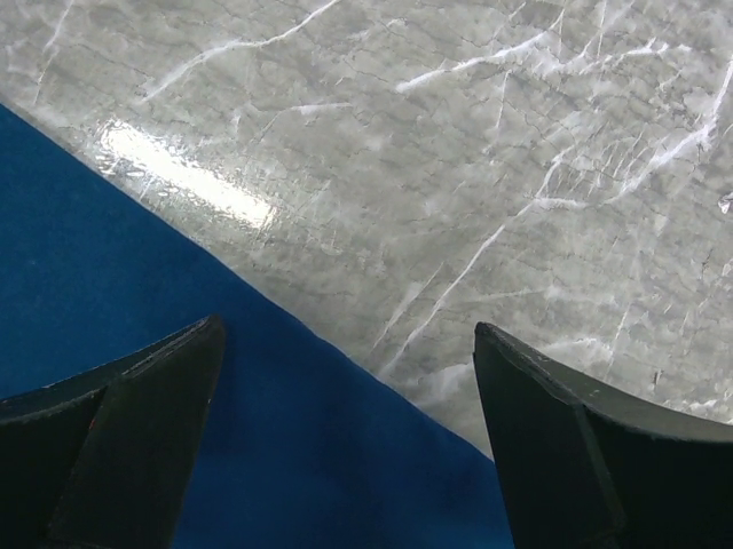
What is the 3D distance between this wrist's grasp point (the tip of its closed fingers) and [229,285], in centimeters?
5.5

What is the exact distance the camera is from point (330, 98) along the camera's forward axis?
0.186m

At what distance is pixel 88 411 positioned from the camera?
78mm

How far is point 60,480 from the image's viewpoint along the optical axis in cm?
7.1

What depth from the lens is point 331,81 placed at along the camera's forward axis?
0.608 feet

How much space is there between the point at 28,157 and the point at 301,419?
0.138m

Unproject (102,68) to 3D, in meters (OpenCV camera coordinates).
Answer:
(-0.096, -0.077, 0.163)

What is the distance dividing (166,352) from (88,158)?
98 mm

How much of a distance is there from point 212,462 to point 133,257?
0.083 m

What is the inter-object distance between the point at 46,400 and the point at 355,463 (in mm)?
133

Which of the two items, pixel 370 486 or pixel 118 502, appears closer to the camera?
pixel 118 502

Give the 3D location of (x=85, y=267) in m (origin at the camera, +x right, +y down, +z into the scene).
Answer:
(-0.101, -0.004, 0.161)

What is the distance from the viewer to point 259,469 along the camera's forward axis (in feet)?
0.579

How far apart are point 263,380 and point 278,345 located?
0.048ft

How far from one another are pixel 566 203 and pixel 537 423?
15.4 cm

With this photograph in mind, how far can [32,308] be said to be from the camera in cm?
15.7

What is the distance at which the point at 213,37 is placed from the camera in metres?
0.173

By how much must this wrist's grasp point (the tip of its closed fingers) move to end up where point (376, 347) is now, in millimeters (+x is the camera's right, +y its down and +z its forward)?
(11, 12, 45)

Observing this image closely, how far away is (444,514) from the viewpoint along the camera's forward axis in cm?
19.9

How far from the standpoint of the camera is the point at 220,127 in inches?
6.87

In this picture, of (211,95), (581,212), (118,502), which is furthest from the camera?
(581,212)

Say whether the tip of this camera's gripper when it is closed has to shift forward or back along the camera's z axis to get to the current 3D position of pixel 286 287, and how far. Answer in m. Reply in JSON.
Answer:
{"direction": "forward", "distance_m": 0.034}

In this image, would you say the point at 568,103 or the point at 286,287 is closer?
the point at 286,287

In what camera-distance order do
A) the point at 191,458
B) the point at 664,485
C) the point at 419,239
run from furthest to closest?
the point at 419,239, the point at 191,458, the point at 664,485

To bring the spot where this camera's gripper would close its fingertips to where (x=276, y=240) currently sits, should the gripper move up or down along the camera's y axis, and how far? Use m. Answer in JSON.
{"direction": "up", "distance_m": 0.033}

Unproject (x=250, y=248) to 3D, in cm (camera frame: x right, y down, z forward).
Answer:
(-4.6, -1.1, 17.9)

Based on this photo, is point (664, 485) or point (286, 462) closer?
point (664, 485)
